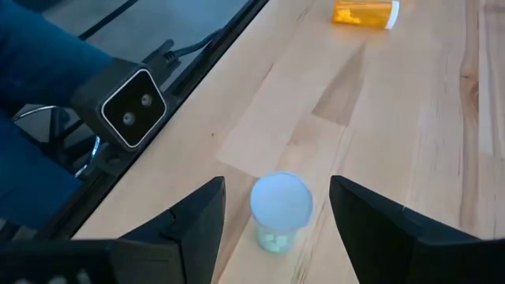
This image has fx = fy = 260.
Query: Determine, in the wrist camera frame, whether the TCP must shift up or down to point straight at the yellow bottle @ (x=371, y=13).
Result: Up.
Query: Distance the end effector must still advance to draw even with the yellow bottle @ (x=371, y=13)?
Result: About 19.9 centimeters.
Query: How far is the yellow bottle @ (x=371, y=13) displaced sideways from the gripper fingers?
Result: Right 10.7 centimeters.
